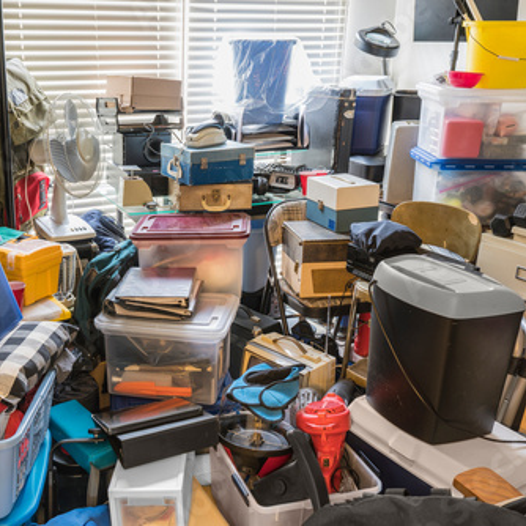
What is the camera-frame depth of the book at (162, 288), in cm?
214.5
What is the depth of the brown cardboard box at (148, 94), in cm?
292.4
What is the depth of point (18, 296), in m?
2.102
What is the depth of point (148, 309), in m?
2.064
